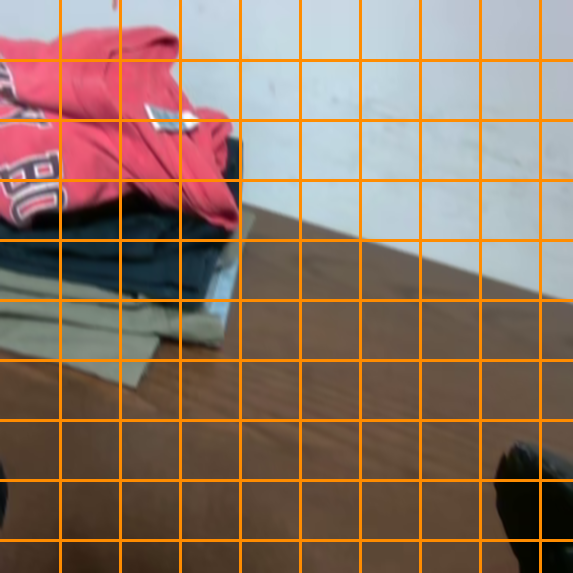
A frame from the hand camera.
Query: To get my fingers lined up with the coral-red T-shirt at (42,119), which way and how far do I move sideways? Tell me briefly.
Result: 0.141 m to the left or so.
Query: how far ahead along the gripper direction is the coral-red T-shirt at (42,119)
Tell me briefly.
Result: Around 0.290 m to go.
